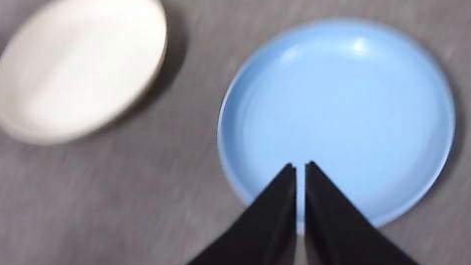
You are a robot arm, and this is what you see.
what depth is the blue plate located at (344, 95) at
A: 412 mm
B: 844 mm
A
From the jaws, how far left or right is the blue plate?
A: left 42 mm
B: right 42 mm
B
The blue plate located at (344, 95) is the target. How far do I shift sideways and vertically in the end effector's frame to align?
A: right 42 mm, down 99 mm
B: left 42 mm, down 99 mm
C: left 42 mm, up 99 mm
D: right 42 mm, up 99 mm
A
